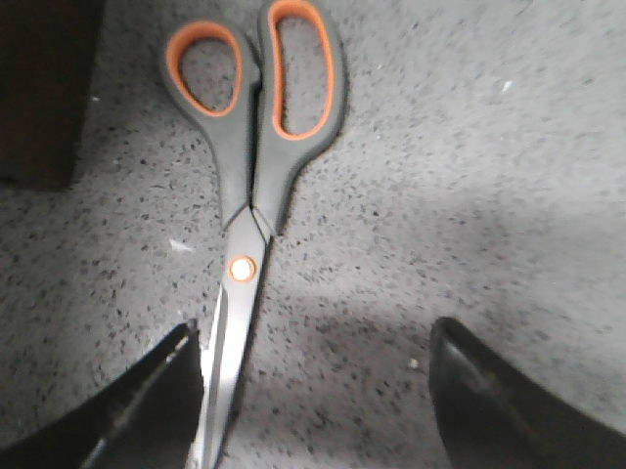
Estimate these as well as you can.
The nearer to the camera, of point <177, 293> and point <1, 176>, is point <1, 176>.
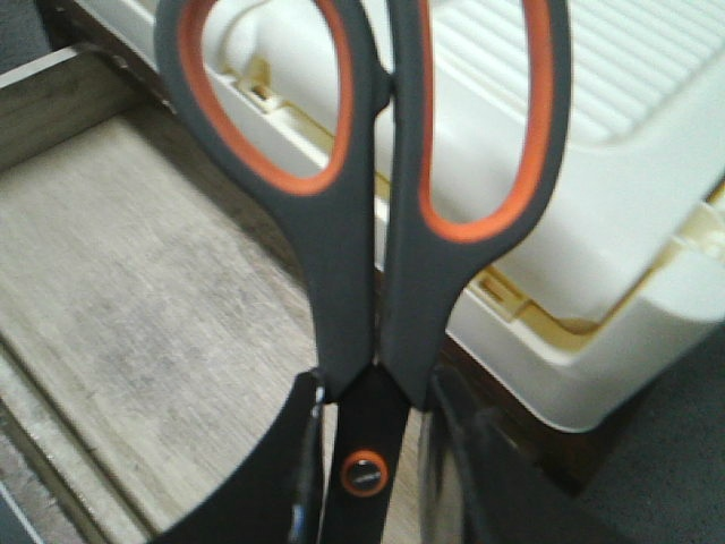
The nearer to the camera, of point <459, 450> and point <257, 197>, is point <459, 450>.
